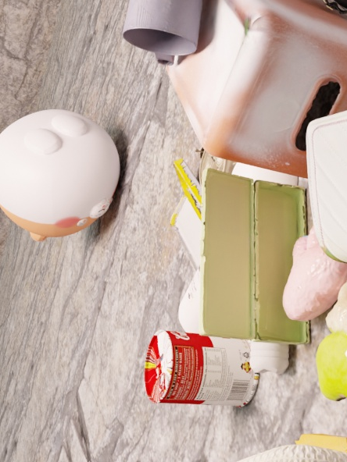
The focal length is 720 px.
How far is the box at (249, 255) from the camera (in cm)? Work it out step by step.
Edge pixels: (256, 181), (255, 340)
True size ≈ 17.7 cm
Size in the image = sqrt((256 - 255)^2 + (340 - 181)^2) = 159 px
Depth = focal length * true size / size in the image = 720 * 17.7 / 159 = 80.2 cm
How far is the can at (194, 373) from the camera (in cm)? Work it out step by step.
Edge pixels: (144, 369), (259, 375)
True size ≈ 14.1 cm
Size in the image = sqrt((259 - 144)^2 + (375 - 369)^2) = 115 px
Depth = focal length * true size / size in the image = 720 * 14.1 / 115 = 88.3 cm
